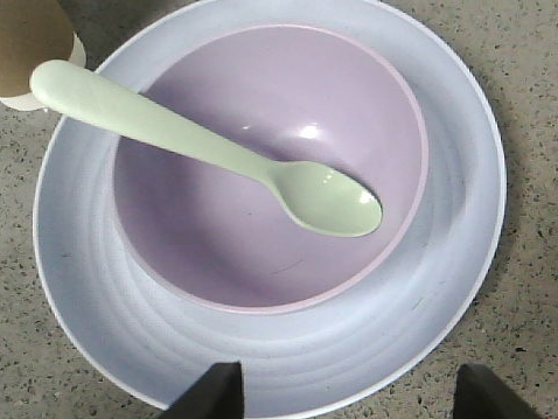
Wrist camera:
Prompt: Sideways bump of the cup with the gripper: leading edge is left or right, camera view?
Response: Left.

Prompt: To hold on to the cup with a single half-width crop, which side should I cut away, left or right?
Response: Right.

